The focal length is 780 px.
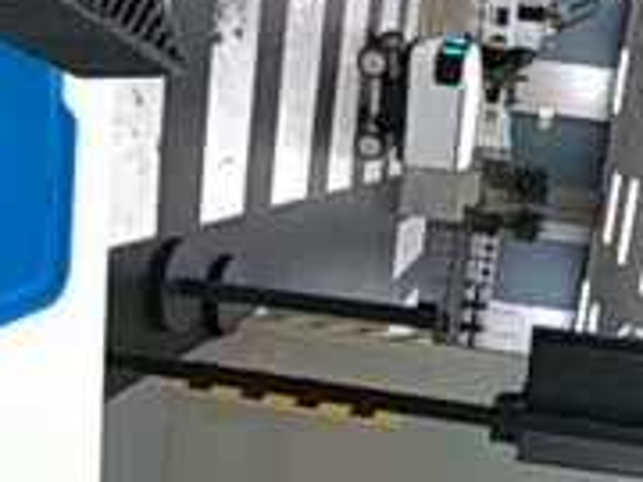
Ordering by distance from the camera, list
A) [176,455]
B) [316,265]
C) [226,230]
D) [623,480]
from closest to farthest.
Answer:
[623,480]
[176,455]
[226,230]
[316,265]

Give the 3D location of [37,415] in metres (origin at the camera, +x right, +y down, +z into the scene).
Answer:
(-0.218, 0.139, 0.648)

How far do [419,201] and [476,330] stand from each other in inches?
202.76

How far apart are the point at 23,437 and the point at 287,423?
81.31 inches

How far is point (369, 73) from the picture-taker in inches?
185.16

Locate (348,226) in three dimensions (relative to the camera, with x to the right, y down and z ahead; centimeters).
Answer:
(19.2, -8.7, 503.2)

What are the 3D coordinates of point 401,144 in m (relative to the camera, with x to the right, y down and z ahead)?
(0.528, -0.612, 4.966)

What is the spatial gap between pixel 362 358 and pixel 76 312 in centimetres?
232.3

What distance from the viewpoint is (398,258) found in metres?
7.069

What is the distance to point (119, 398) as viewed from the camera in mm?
2386

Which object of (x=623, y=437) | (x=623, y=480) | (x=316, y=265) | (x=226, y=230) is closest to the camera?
(x=623, y=437)

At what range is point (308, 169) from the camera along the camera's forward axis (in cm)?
397.5

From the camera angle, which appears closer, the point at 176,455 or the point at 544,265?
the point at 176,455

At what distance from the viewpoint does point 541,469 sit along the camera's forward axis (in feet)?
7.975

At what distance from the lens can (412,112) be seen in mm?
4729

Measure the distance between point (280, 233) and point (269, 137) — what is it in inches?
20.41

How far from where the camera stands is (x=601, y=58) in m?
11.769

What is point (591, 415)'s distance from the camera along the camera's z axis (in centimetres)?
168.2

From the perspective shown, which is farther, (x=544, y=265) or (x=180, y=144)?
(x=544, y=265)

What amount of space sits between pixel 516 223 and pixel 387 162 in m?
6.837

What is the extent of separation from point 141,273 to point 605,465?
1.483 metres

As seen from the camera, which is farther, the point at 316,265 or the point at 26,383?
the point at 316,265

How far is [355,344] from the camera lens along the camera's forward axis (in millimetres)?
3120
